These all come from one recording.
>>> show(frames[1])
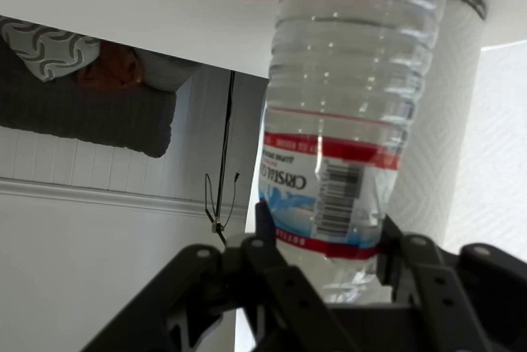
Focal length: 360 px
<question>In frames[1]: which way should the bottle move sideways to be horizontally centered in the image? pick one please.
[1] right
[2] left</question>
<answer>2</answer>
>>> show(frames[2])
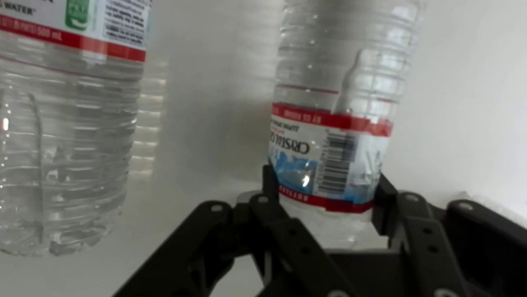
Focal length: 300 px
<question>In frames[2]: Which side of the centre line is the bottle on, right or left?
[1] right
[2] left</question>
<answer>1</answer>
